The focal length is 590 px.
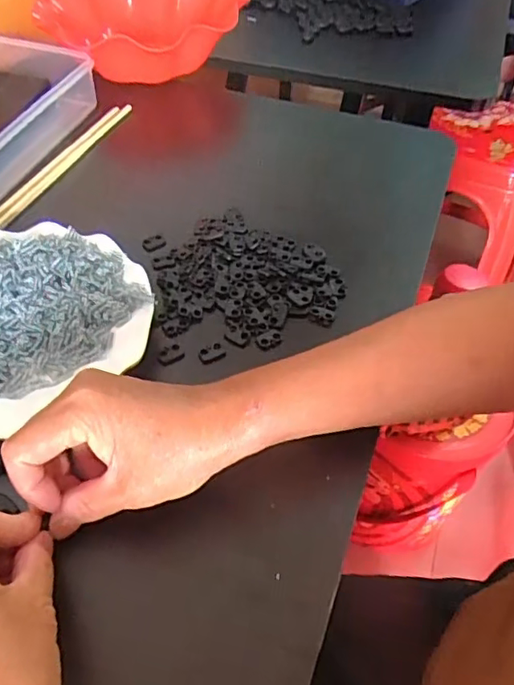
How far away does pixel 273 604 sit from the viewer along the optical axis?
0.305 m

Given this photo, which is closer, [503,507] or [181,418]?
[181,418]

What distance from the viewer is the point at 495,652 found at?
1.125 feet

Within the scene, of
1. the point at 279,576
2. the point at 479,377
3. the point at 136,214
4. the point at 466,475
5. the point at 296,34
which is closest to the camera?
the point at 279,576

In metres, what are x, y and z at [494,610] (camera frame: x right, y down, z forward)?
(0.144, 0.163, 0.362)

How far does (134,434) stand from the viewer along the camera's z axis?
289 millimetres

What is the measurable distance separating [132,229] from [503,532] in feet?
3.124

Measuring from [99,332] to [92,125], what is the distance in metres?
0.312

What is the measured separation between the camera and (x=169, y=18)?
2.365ft

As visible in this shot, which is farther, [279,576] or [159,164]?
[159,164]

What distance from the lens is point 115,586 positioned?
35.2 centimetres

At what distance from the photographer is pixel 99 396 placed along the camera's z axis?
286 mm

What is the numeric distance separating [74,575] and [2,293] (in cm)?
19.4

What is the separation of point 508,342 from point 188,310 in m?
0.212

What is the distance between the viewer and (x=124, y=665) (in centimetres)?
33.4

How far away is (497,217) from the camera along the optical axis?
48.38 inches

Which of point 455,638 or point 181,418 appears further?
point 455,638

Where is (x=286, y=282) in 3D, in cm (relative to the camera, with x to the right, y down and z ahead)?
(2.2, -4.5, 44.7)

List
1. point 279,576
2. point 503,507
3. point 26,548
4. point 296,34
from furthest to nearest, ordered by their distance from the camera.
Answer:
1. point 503,507
2. point 296,34
3. point 279,576
4. point 26,548

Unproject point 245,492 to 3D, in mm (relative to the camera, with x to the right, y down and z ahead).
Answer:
(-7, 86, 335)

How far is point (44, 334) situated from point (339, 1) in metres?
0.652

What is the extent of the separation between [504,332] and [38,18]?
58.7 centimetres

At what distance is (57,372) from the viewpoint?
0.383 metres
